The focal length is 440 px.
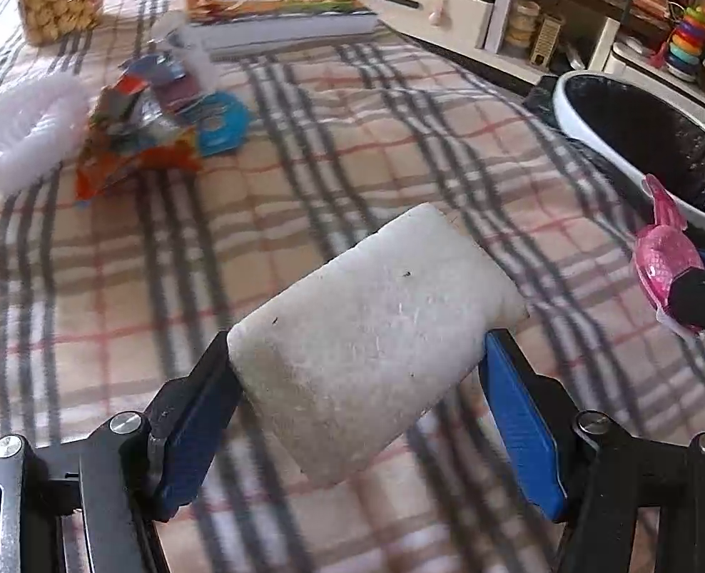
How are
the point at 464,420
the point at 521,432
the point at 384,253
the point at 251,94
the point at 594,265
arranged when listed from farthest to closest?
the point at 251,94, the point at 594,265, the point at 464,420, the point at 384,253, the point at 521,432

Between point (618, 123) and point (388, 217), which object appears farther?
point (618, 123)

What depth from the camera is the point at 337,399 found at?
104mm

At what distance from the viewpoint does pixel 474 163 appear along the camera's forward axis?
237 millimetres

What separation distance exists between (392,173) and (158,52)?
14.4 centimetres

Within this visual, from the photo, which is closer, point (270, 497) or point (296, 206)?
point (270, 497)

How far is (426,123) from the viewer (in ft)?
0.831

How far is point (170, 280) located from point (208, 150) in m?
0.081

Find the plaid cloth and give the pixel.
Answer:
[23,297]

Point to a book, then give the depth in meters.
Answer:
(274, 2), 0.319 meters

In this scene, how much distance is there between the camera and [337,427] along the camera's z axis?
10.2 centimetres

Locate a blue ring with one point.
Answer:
[219,123]

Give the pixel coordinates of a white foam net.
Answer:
(16, 133)

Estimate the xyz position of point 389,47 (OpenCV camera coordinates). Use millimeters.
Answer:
(29, -188, 312)

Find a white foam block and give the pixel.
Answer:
(372, 332)

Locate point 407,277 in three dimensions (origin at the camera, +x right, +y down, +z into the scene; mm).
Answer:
(15, -2, 120)

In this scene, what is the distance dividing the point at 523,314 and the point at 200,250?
136mm

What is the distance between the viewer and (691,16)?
2.725 feet

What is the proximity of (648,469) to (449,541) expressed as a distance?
8.4 centimetres

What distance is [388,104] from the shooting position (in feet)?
0.851

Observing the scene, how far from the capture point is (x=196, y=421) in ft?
0.279

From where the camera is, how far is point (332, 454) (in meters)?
0.100
